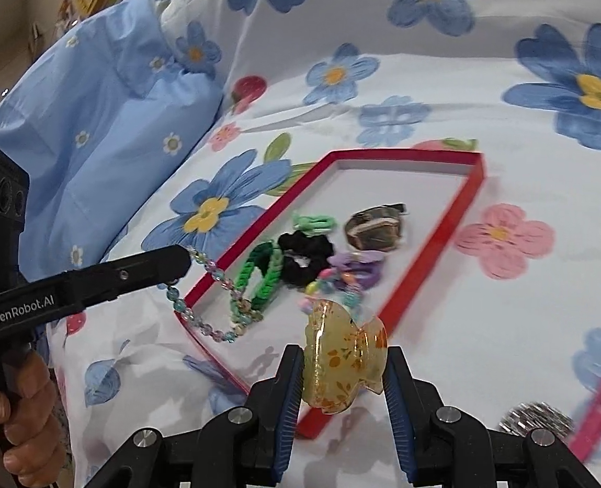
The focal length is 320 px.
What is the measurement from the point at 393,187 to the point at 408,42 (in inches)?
11.12

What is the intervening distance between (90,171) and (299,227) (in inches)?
22.50

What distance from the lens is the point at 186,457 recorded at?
0.207 feet

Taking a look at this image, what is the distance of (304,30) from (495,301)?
55.1cm

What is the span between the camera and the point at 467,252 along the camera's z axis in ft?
0.753

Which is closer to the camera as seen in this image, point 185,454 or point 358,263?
point 185,454

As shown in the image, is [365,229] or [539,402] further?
[365,229]

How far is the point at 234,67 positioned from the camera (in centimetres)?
64.9

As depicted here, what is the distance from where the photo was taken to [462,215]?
9.95 inches

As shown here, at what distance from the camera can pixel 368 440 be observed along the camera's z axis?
0.163 metres

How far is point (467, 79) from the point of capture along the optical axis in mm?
373

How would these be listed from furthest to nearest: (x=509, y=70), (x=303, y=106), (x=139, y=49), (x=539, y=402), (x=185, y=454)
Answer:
(x=139, y=49) → (x=303, y=106) → (x=509, y=70) → (x=539, y=402) → (x=185, y=454)

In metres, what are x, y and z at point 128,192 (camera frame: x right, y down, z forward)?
(-0.372, -0.117, 0.619)

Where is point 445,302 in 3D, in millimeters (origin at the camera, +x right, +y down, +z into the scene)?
(102, 41, 210)

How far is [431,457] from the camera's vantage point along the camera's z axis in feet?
0.191

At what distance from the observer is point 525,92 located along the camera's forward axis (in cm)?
31.3

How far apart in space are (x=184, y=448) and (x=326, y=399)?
0.052m

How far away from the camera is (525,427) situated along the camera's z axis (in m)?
0.124

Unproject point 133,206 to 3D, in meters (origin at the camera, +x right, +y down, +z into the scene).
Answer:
(-0.363, -0.087, 0.630)

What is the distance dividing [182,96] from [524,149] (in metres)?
0.703

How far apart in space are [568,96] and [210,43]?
2.366ft

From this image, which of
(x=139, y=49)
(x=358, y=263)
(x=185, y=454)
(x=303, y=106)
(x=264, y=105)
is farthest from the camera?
(x=139, y=49)

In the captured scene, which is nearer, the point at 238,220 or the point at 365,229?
the point at 365,229
